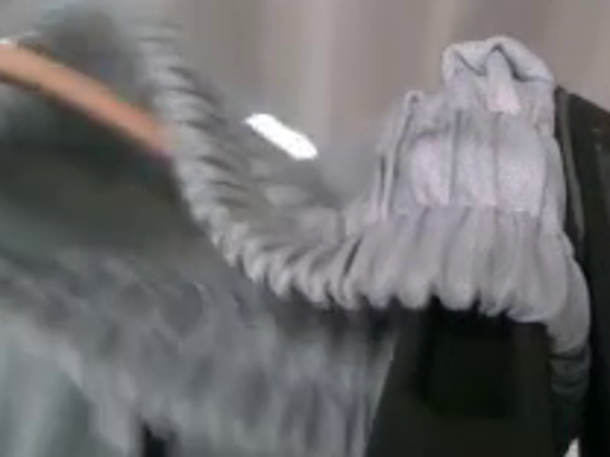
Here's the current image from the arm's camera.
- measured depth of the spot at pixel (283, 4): 4 feet
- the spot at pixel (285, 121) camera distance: 5 feet
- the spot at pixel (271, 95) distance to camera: 5 feet
